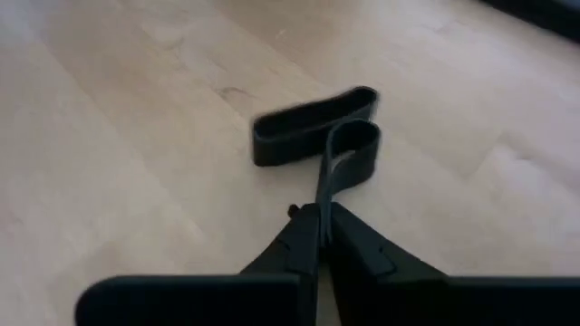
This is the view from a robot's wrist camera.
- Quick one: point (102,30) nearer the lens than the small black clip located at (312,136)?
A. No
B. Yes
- A
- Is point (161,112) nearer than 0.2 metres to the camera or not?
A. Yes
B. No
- A
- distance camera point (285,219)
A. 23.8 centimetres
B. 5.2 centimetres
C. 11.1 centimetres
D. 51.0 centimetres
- C
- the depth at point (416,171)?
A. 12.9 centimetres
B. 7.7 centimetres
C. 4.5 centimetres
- A
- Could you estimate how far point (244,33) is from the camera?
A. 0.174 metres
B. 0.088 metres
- A
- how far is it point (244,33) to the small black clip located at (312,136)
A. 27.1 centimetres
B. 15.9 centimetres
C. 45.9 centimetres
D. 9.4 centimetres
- D
